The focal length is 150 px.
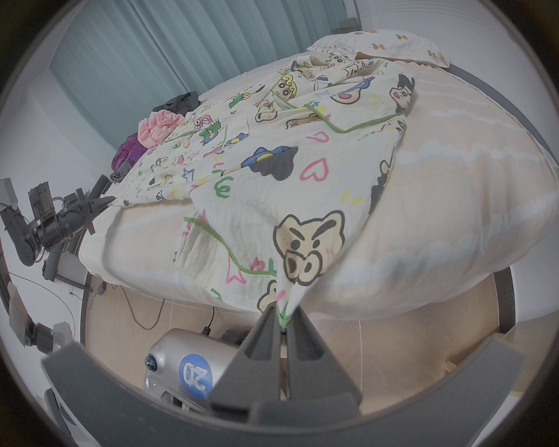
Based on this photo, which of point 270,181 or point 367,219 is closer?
point 367,219

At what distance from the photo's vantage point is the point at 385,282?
74 millimetres

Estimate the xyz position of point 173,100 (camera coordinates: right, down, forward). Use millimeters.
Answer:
(-457, -531, 449)

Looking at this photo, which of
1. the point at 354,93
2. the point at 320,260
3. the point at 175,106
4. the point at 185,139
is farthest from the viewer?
the point at 175,106

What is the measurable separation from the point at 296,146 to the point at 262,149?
0.032 m

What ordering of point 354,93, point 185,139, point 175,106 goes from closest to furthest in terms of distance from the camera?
1. point 354,93
2. point 185,139
3. point 175,106

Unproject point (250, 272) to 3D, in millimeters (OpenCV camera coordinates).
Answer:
(-16, 28, 84)

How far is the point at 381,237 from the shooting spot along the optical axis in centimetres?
7.7

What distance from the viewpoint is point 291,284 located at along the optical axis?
0.239ft

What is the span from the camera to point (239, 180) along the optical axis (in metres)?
0.105

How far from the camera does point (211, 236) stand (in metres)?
0.102

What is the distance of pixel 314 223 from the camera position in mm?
82

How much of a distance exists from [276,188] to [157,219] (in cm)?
15.8

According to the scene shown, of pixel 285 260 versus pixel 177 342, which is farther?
pixel 177 342

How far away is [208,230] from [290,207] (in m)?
0.059

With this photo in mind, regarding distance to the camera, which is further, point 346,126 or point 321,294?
point 346,126

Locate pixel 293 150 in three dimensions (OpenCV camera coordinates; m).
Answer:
(0.010, -0.055, 0.106)

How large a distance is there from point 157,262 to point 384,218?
19.9 centimetres

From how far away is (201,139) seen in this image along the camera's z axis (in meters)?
0.213

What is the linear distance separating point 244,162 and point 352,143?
8.8 centimetres

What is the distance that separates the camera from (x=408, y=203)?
75 mm

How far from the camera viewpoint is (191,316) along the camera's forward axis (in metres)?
0.532

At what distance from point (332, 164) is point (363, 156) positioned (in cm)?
2.5
